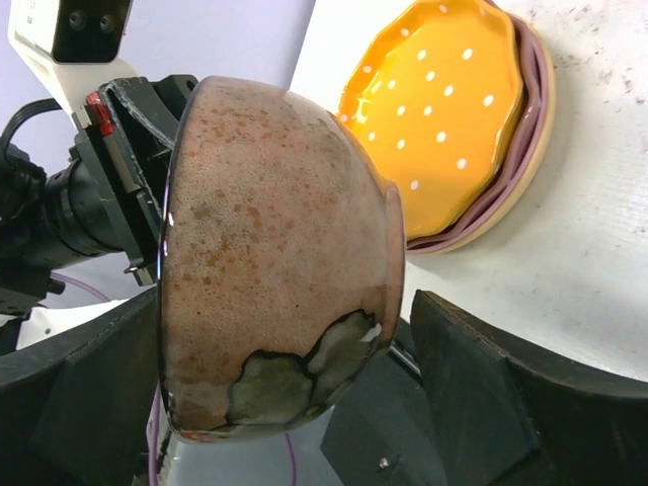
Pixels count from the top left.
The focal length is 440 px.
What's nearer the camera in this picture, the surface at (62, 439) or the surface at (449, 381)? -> The surface at (62, 439)
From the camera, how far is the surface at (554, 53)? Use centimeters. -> 31.7 cm
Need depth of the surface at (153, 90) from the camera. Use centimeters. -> 20.4 cm
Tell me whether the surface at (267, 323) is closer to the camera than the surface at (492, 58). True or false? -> True
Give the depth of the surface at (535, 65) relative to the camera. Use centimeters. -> 28.4 cm
